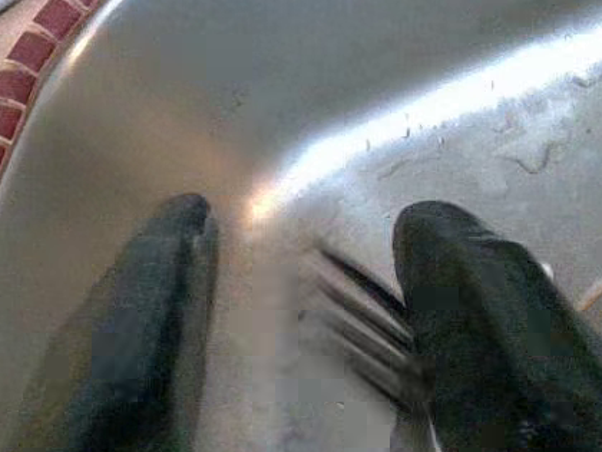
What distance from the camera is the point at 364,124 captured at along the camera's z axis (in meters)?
0.28

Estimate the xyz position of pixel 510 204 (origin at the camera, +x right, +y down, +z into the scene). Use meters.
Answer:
(0.086, -0.009, 0.246)

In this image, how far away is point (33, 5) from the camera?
0.23 metres

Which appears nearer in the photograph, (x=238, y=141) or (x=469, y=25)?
(x=469, y=25)

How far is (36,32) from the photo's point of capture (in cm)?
22.3

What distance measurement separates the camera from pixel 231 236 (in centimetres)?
28.5

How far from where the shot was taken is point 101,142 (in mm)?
232

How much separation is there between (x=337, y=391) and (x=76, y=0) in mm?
194

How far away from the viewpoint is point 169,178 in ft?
0.85

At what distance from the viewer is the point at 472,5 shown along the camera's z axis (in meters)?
0.23

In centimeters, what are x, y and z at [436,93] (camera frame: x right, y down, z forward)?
(6.1, -6.1, 26.6)

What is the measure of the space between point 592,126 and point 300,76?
123 millimetres

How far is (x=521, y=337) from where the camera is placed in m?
0.07

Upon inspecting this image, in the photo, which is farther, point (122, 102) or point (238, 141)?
point (238, 141)

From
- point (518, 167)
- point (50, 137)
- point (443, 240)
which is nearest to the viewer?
point (443, 240)

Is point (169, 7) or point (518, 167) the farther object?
point (518, 167)

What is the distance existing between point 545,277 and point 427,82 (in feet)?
0.67

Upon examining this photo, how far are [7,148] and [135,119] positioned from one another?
0.06 m

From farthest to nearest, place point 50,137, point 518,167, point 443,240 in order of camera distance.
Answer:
point 518,167
point 50,137
point 443,240

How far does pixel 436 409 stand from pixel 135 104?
7.66 inches

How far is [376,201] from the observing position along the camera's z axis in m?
0.28

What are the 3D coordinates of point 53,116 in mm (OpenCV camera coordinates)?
(-98, -43, 218)
